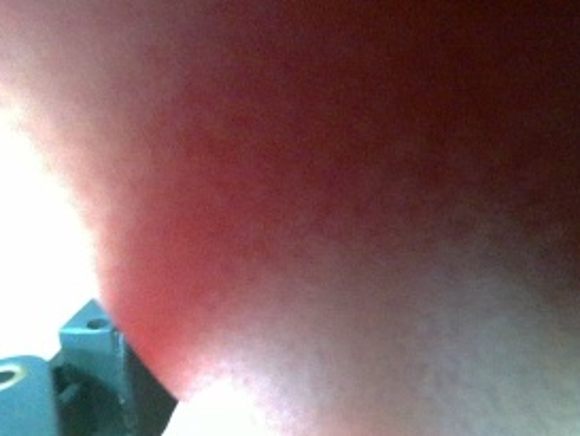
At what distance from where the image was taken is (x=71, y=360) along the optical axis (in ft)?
0.253

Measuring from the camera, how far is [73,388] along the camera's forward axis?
3.01 inches

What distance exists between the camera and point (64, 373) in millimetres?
78

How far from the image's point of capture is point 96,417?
0.080 meters
